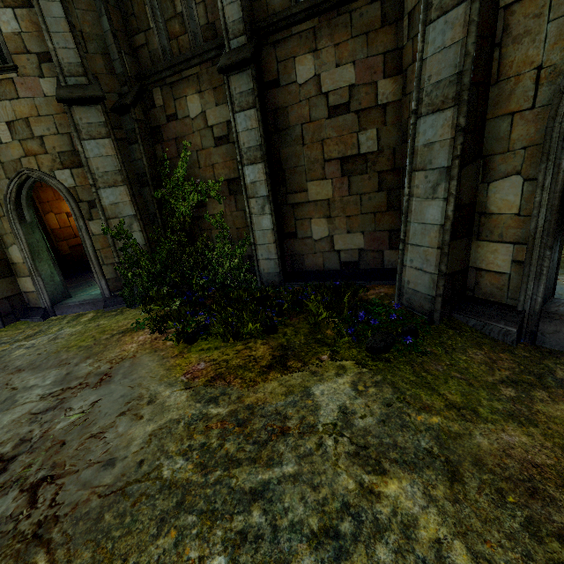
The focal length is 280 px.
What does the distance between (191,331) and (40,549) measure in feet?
11.3

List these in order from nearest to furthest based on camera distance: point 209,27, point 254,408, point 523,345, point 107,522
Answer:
point 107,522 < point 254,408 < point 523,345 < point 209,27

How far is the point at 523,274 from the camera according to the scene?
4.06 metres

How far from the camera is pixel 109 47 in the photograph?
7.35 meters

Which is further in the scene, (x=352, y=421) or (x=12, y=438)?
(x=12, y=438)

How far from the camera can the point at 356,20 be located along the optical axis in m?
5.59

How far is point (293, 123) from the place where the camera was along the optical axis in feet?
21.6

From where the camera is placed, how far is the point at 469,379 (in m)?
3.59

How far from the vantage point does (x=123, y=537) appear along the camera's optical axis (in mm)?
2377

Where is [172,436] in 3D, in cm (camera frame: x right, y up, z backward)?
(-128, -181, -330)

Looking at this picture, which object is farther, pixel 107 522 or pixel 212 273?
pixel 212 273

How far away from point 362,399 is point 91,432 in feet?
11.2

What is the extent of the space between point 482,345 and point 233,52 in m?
7.50

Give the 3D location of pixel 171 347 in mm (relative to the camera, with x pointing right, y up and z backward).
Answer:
(-2073, -1230, -5285)

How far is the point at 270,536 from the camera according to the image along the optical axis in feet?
7.28

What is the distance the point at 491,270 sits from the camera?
14.8ft

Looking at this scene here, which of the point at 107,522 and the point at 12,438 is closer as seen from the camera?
the point at 107,522

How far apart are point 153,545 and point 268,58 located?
8338 millimetres

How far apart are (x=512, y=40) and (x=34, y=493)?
7.72m

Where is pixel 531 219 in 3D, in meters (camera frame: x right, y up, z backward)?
(3.40, 0.85, -3.84)

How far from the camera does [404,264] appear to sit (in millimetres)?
5172

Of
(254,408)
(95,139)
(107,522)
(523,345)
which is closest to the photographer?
(107,522)

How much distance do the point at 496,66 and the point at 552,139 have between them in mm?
1307
